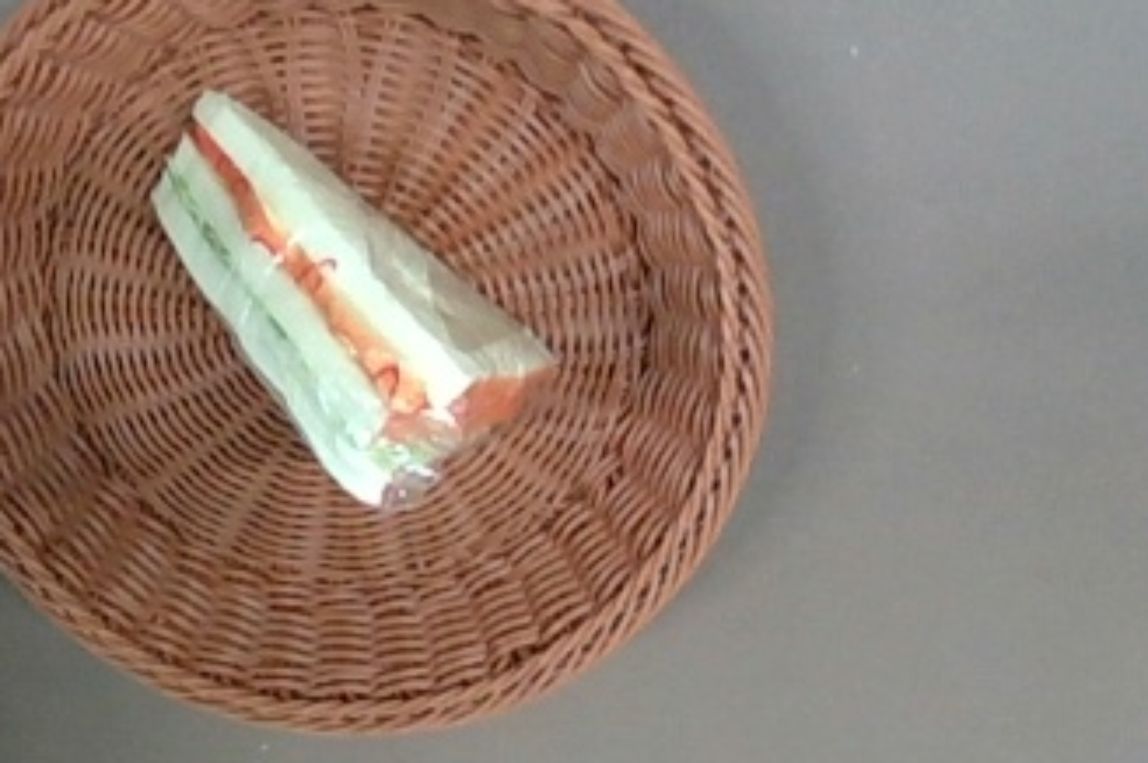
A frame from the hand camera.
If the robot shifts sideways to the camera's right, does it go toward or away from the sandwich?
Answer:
Away from
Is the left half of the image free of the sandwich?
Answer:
No
